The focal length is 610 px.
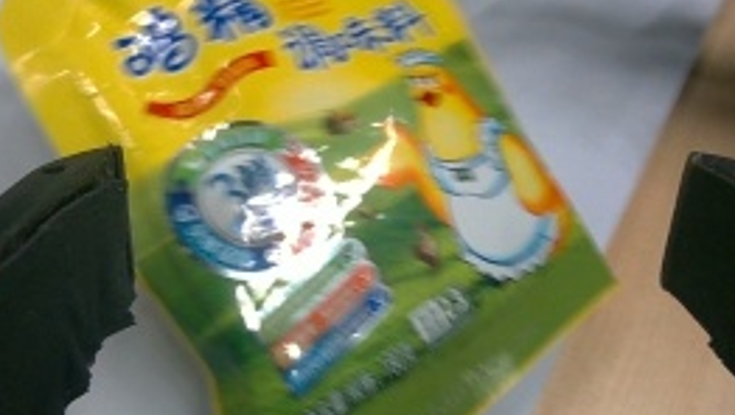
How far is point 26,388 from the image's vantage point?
0.066 meters

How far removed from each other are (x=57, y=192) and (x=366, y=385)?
9.9 centimetres

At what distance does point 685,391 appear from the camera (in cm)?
22.3

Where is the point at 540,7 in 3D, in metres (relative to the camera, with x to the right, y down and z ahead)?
(0.103, -0.120, 0.359)

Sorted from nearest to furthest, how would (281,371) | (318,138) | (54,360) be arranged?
(54,360)
(281,371)
(318,138)

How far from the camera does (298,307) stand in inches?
6.04

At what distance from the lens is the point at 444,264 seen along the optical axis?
0.169 m

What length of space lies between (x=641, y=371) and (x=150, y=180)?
0.593 feet

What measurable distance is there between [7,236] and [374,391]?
107mm

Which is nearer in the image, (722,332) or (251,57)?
(722,332)

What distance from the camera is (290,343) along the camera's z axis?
150 mm

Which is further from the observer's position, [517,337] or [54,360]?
[517,337]

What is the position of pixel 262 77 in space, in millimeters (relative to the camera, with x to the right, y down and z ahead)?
(-30, -38, 173)

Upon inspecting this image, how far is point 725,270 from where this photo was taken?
8.4cm

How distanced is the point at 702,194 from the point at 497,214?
0.095 m

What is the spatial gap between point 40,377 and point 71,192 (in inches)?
0.87

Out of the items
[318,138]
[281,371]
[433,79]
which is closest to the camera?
[281,371]

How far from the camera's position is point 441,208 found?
0.175 m

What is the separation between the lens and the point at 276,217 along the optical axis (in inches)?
6.22

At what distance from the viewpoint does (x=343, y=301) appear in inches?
6.17

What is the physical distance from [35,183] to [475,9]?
304 millimetres

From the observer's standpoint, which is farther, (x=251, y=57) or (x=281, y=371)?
(x=251, y=57)

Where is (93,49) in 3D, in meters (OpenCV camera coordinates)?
(-0.076, -0.044, 0.164)
